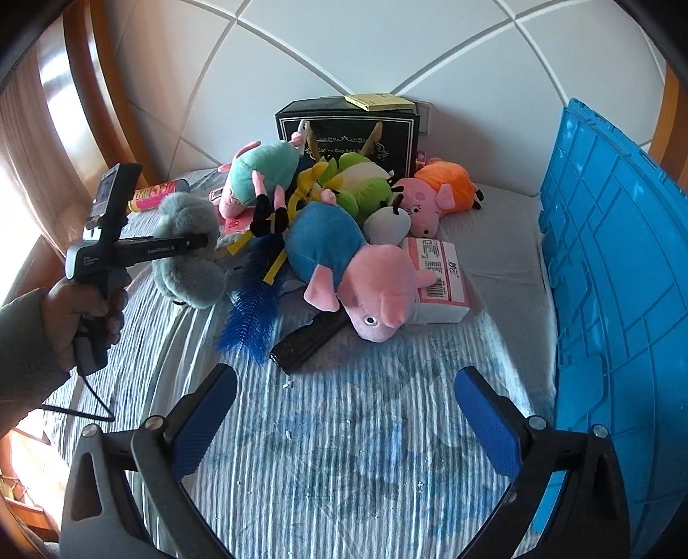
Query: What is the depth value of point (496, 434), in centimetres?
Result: I'd say 7.2 centimetres.
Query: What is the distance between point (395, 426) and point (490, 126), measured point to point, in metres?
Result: They're about 0.616 metres apart.
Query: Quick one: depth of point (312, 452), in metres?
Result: I'd say 0.266 metres.
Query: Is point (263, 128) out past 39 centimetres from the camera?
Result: yes
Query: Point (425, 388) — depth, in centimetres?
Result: About 30.2 centimetres from the camera.
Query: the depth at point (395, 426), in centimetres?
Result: Roughly 27.9 centimetres from the viewpoint.
